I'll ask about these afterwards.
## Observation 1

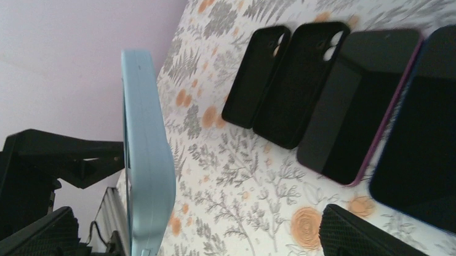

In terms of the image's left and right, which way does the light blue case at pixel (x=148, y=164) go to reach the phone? Right
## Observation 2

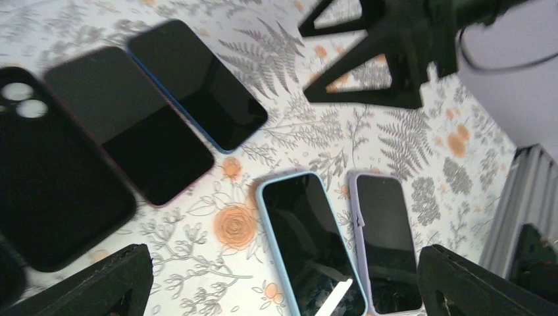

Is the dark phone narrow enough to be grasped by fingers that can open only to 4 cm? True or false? False
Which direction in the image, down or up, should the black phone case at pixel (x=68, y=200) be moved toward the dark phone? Up
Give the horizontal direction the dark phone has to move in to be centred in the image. Right
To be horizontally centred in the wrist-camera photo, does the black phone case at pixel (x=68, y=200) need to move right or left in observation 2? Right
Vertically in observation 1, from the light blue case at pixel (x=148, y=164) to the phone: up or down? Up
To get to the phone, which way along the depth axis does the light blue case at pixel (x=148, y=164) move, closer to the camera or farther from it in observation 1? Farther
